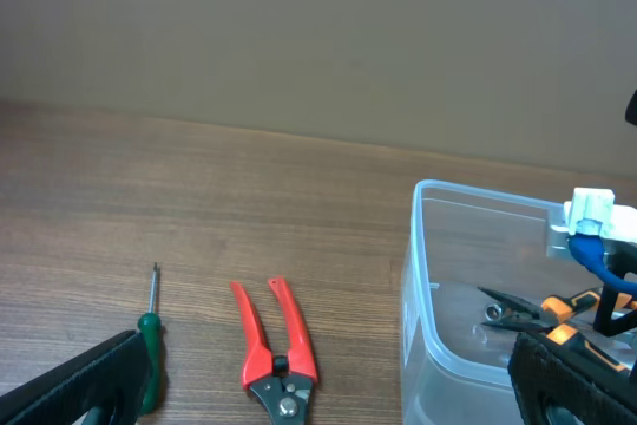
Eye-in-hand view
Input: After going 3.2 inches forward, am I still short of the handle @ (x=302, y=366)?
Output: Yes
Input: Still short of the green-handled screwdriver after the jaws advance 10 inches straight ahead?
Output: No
Input: How far above or below the gripper's pointing line is the handle @ (x=302, y=366) in the wrist camera image?
Output: Down: 5.3 inches
Input: Which direction and how far sideways to align the fingertips with the handle @ (x=302, y=366)?
Output: Left: 0.8 inches
Input: side-to-side offset of the green-handled screwdriver from fingertips
Output: Left: 5.2 inches
